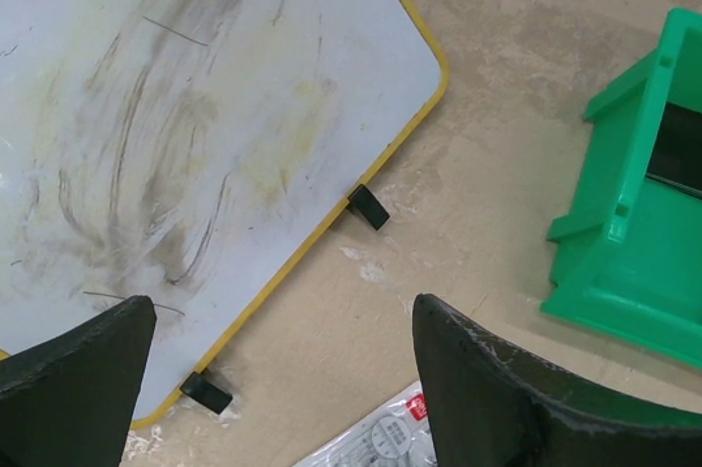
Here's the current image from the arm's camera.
Operator: If a pan meant to centre the smudged whiteboard at <165, 93> went the wrong way, which edge of the view would the smudged whiteboard at <165, 93> drift toward, right or left?
Robot: Left
Operator: Would nudging the camera rightward bring the smudged whiteboard at <165, 93> closer to the middle of the view?
Robot: No
Operator: If you stood in front of the camera facing into its lens, which hand would be on the side of the green bin at <634, 275>: left or right?
Robot: Left
Operator: Cropping away the half of the image with the green bin at <634, 275>, which half would be kept, right or left?
Robot: Left
